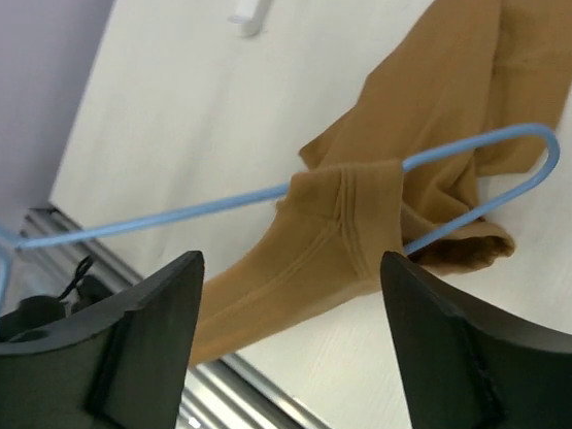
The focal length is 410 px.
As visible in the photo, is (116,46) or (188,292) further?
(116,46)

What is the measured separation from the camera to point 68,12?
61.0 centimetres

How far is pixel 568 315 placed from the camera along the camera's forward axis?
0.959ft

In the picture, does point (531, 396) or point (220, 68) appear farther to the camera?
point (220, 68)

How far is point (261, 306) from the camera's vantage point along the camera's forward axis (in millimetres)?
230

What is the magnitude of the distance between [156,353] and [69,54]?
0.68 metres

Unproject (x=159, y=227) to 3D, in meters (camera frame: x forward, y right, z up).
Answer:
(0.532, -0.166, -0.017)

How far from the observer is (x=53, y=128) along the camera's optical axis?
2.180 ft

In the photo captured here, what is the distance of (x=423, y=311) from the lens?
4.16 inches

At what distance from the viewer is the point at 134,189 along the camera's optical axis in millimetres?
564

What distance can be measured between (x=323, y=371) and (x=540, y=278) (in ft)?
0.69

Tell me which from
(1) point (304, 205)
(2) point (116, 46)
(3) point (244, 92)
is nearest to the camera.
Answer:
(1) point (304, 205)

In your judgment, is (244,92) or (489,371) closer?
(489,371)

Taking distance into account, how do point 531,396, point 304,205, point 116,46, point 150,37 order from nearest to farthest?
1. point 531,396
2. point 304,205
3. point 150,37
4. point 116,46

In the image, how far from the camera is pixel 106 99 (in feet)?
2.02

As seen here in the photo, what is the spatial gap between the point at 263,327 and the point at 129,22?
554 mm

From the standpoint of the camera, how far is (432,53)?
0.34 m

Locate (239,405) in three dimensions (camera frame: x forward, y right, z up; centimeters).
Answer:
(44.1, -5.0, -20.8)

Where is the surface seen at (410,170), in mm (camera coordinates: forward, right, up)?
(329, 103, 36)

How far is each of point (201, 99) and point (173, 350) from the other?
440mm

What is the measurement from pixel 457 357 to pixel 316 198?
118 millimetres

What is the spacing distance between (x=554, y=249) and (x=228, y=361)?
1.117 feet

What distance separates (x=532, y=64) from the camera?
12.25 inches
